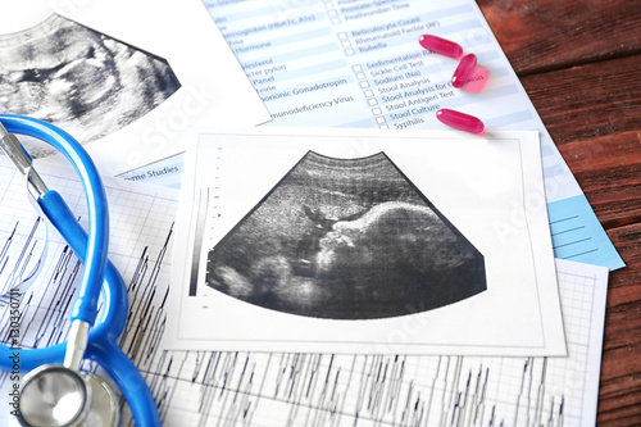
The pink capsule pill seen at (460, 121) — real length?
=> About 0.020 m.
Give your best guess for how wide the pink capsule pill seen at (460, 121) is.
=> About 0.007 m.
What depth does the camera see the pink capsule pill seen at (460, 121) at?
=> About 0.402 m.
